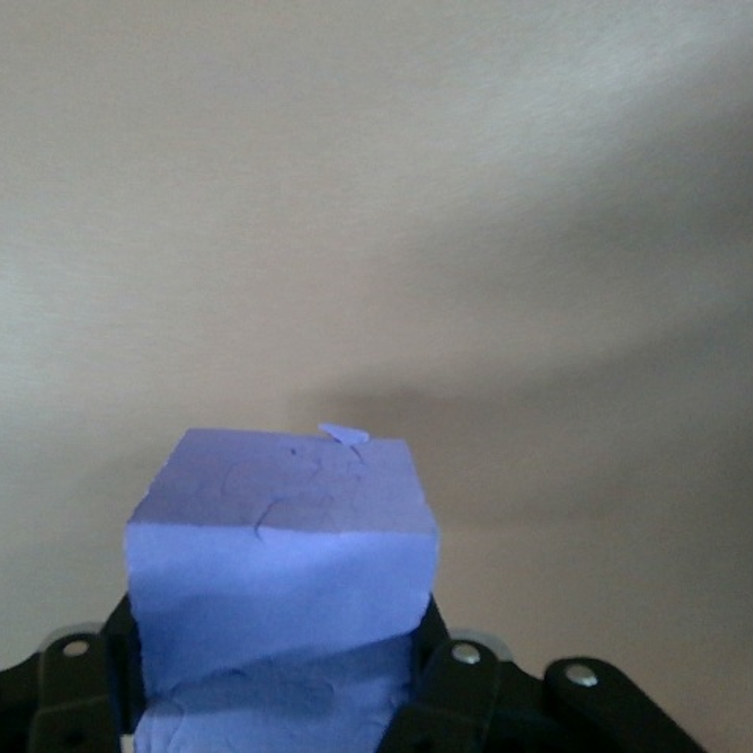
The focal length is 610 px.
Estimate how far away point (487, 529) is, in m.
0.244
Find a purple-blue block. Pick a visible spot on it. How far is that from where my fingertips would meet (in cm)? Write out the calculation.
Where the fingertips would meet: at (283, 613), depth ≈ 16.4 cm
Purple-blue block: at (280, 548), depth ≈ 12.0 cm
Forward = object depth − fingertip depth = 12.0 − 16.4 = -4.4 cm
Right of the fingertips ≈ 0.2 cm
Down from the fingertips ≈ -3.0 cm
Straight-line distance = √(forward² + right² + down²) = √((-4.4)² + 0.2² + (-3.0)²) = 5.3 cm
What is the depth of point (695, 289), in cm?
22.7
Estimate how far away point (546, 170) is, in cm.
22.0
